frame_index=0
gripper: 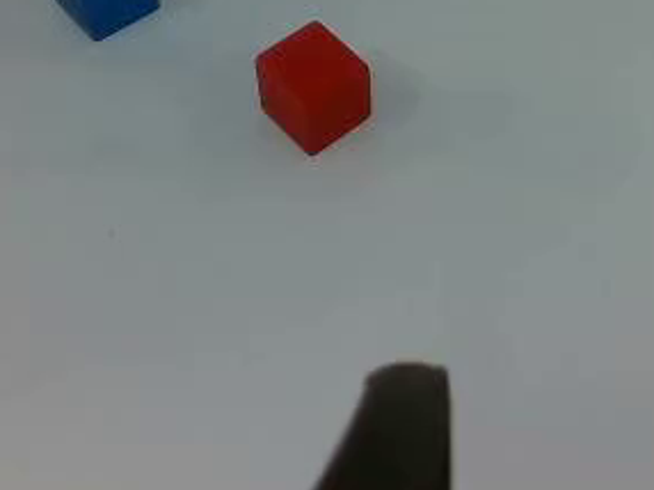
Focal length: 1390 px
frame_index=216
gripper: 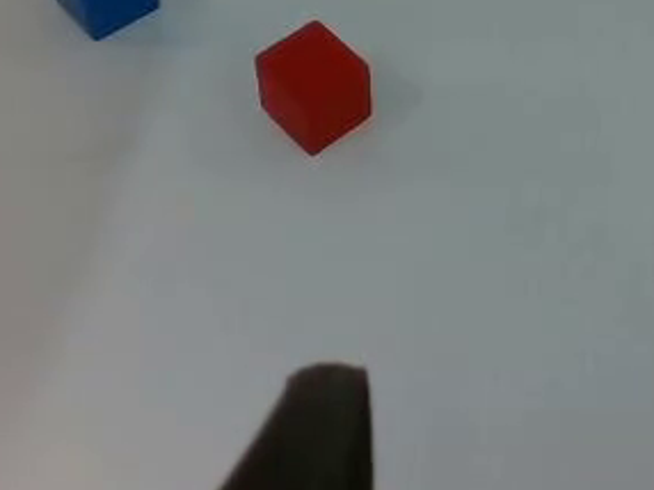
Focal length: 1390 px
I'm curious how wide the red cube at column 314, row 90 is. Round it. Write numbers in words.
four centimetres
